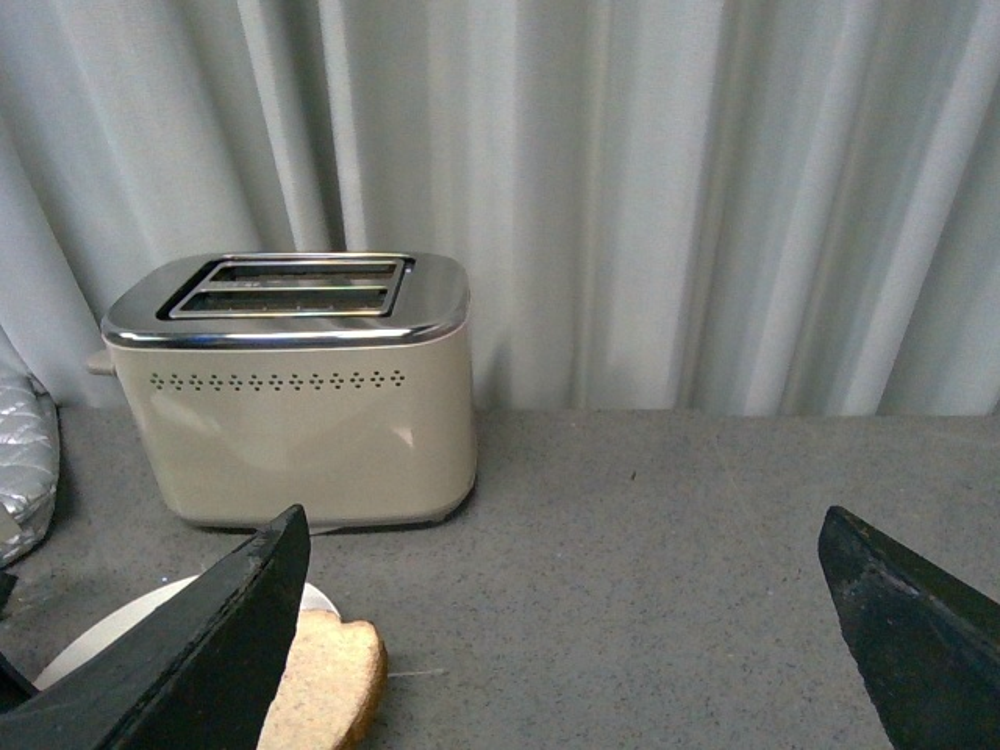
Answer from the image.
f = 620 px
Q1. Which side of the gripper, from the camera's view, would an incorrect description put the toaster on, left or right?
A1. right

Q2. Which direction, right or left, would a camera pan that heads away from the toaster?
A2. right

